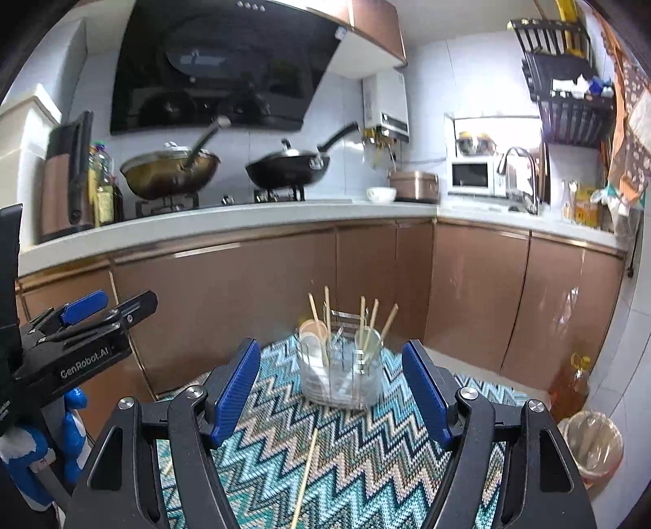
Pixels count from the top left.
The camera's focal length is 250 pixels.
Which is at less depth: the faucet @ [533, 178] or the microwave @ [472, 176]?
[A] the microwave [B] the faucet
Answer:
B
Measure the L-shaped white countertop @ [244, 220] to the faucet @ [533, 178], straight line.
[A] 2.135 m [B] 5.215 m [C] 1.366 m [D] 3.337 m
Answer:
C
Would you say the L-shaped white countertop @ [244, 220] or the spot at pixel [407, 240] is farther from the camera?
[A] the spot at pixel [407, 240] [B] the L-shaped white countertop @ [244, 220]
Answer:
A
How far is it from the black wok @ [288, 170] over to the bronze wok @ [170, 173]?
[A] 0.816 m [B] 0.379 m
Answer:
B
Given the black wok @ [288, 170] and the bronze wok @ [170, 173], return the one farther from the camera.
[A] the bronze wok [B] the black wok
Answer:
B
